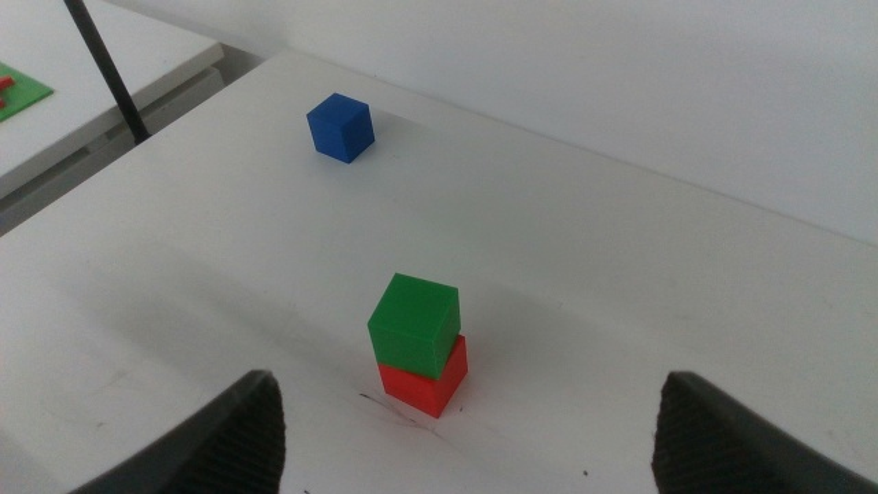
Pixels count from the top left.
1. Which way, closer to the camera or farther from it, must the green cube seen at (x=416, y=316) be carried to arrive at the dark rod seen at (x=92, y=33)?
farther
2. Would the green cube seen at (x=416, y=316) be too wide for fingers opened to 90 mm?
no
3. With the gripper camera view in mind, would the blue cube seen at (x=339, y=118) be wider than 130 mm?
no
4. Someone wants to drag the blue cube seen at (x=339, y=118) to the dark rod seen at (x=92, y=33). Do they drag it right or left in the picture?
left
